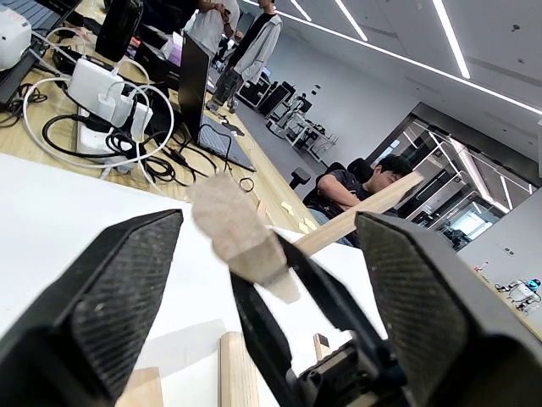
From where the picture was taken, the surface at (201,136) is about 805 mm away.
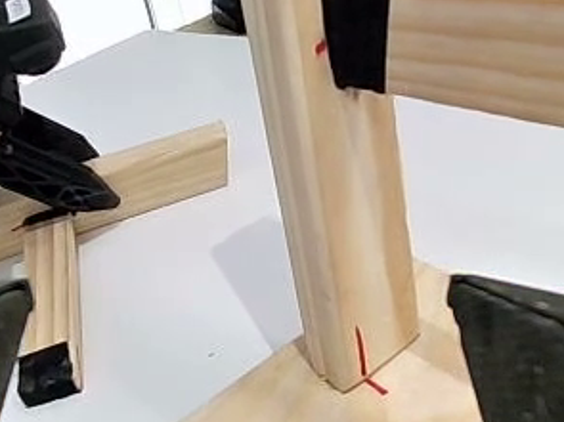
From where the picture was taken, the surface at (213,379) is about 228 mm away.
